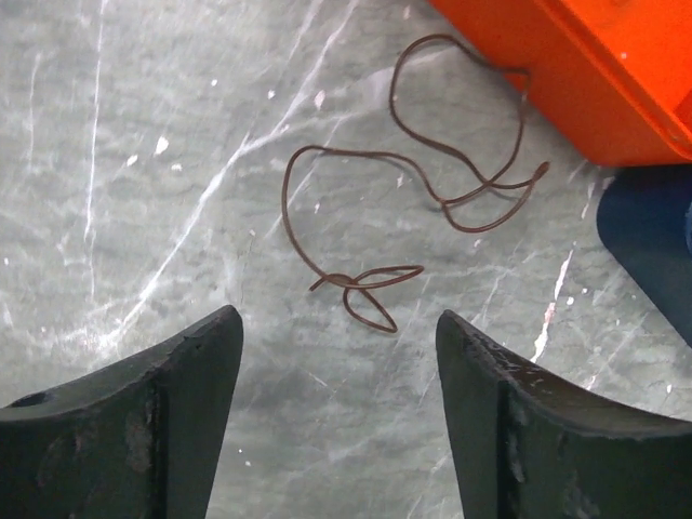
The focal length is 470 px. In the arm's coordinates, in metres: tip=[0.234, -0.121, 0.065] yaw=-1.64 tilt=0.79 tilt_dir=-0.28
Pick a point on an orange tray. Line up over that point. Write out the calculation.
Orange tray: at (668, 76)
Where the gripper would land: (315, 285)
Offset right in the picture ≈ 0.166 m
Offset up in the picture ≈ 0.099 m
Picture right, in the arm's axes = (cos(yaw), sin(yaw)) = (cos(-1.64), sin(-1.64)) = (-0.069, -0.998)
Picture up, in the arm's axes = (-sin(yaw), cos(yaw)) = (0.998, -0.069)
Move = offset right × picture right + offset up × picture up = 0.166 × (-0.069, -0.998) + 0.099 × (0.998, -0.069) = (0.087, -0.172) m
Target = tip + move = (0.234, -0.121) + (0.087, -0.172) = (0.321, -0.293) m
Distance to move = √(0.087² + (-0.172)²) = 0.193 m
Lined up before the move (within 0.02 m)? 0.193 ≥ 0.02, so no
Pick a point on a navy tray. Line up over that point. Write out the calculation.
Navy tray: at (668, 204)
Where the gripper would land: (315, 285)
Offset right in the picture ≈ 0.137 m
Offset up in the picture ≈ 0.038 m
Picture right, in the arm's axes = (cos(yaw), sin(yaw)) = (cos(-1.64), sin(-1.64)) = (-0.069, -0.998)
Picture up, in the arm's axes = (-sin(yaw), cos(yaw)) = (0.998, -0.069)
Move = offset right × picture right + offset up × picture up = 0.137 × (-0.069, -0.998) + 0.038 × (0.998, -0.069) = (0.028, -0.139) m
Target = tip + move = (0.234, -0.121) + (0.028, -0.139) = (0.262, -0.260) m
Distance to move = √(0.028² + (-0.139)²) = 0.142 m
Lined up before the move (within 0.02 m)? 0.142 ≥ 0.02, so no
